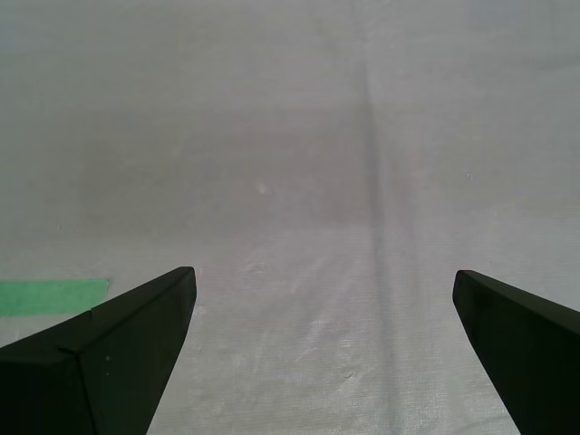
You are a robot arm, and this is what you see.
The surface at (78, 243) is 0.0 centimetres above the table.
